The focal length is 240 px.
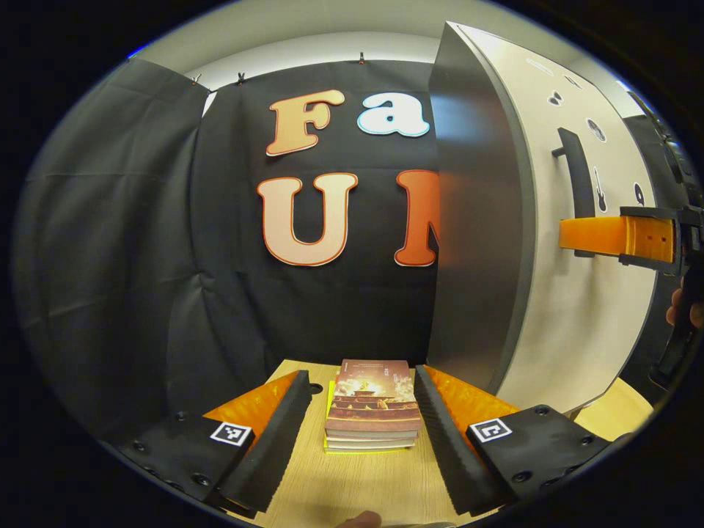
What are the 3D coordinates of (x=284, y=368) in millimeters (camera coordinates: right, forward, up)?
(-232, 702, -395)

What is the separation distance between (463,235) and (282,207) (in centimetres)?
54.7

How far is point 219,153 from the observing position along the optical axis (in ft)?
2.190

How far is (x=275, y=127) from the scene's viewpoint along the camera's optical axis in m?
0.666

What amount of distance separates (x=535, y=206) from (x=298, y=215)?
2.106 feet

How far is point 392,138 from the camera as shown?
2.126 feet

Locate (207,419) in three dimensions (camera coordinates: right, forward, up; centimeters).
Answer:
(-6.6, 6.8, -7.7)

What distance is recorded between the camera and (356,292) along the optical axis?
0.708 meters

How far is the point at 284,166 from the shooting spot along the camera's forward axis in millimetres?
684

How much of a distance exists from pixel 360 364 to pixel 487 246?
1.419ft

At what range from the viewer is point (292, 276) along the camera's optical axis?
2.403ft

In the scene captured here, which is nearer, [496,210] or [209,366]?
[496,210]

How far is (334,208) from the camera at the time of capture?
68.4 centimetres

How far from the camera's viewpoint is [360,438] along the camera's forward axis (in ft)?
1.038

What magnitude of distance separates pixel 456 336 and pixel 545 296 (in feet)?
0.694

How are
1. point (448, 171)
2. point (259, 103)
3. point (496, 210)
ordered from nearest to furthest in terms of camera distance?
point (496, 210) < point (448, 171) < point (259, 103)

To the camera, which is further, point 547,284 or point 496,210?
point 496,210

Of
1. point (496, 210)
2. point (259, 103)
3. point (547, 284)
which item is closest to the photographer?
point (547, 284)

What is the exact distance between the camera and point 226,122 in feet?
2.139

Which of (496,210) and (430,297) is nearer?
(496,210)

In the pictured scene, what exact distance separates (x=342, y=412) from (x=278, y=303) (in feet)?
1.614

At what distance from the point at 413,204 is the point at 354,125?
0.363 m

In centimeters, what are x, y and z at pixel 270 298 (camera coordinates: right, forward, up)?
(-27.7, 76.0, -12.9)
